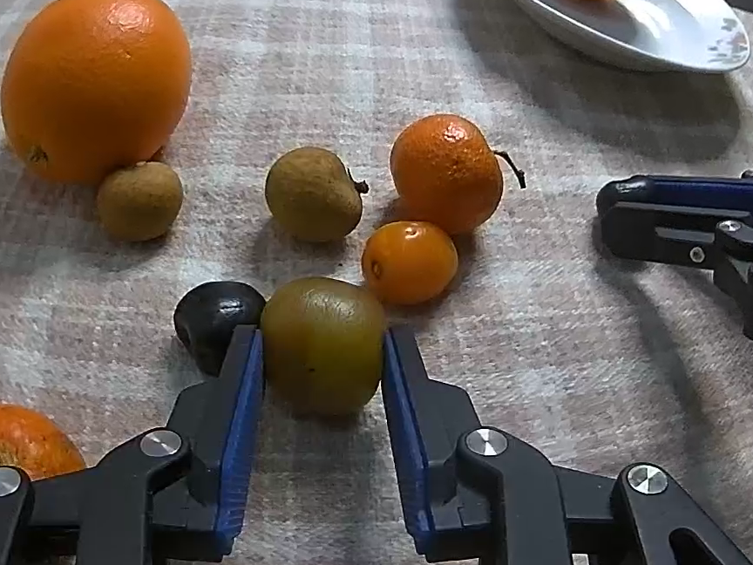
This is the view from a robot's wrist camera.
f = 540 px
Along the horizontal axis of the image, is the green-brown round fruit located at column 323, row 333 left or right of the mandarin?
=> Right.
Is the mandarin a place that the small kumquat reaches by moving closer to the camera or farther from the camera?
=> Closer.
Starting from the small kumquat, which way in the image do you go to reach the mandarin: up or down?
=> Down.
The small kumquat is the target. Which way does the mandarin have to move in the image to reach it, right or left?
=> Right.
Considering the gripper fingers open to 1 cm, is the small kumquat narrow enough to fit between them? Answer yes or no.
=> No.
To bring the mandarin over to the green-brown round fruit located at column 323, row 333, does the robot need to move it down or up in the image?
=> Up.
